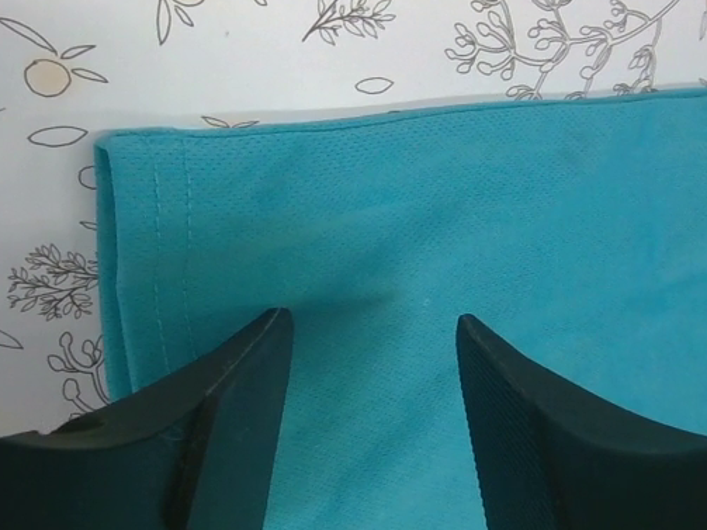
viewer distance to the spot at column 158, row 248 ... 136 millimetres
viewer distance to the spot at column 443, row 332 ... 177 millimetres
viewer distance to the spot at column 413, row 480 ... 186 millimetres
viewer distance to the spot at column 177, row 10 ... 127 millimetres
viewer distance to the spot at column 79, row 293 ... 132 millimetres
viewer distance to the spot at column 20, row 187 ... 122 millimetres
the spot at column 367, row 392 depth ... 170 millimetres
